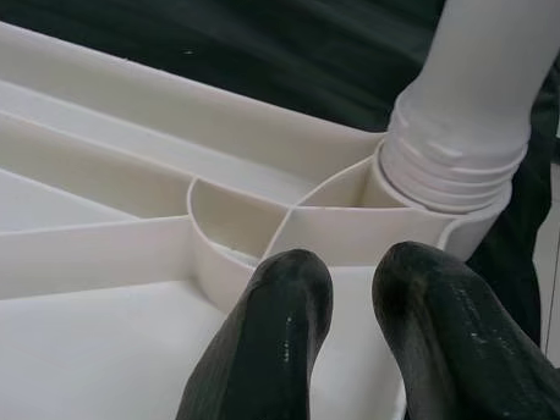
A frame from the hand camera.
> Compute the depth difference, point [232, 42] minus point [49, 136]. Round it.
About 14cm.
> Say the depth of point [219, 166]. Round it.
About 25cm.
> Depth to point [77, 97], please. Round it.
About 27cm.
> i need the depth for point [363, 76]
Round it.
About 33cm.
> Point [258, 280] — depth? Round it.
About 9cm.
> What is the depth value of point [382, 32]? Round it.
About 38cm.
